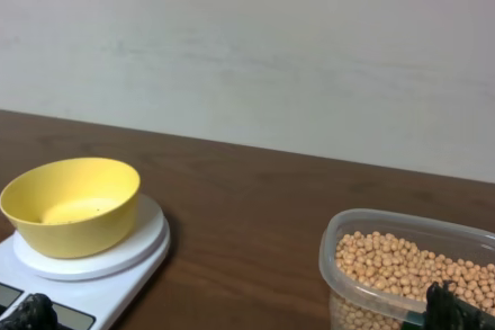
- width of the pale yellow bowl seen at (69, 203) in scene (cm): 11.1
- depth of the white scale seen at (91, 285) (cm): 30.7
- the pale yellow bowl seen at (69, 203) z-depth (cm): 36.8
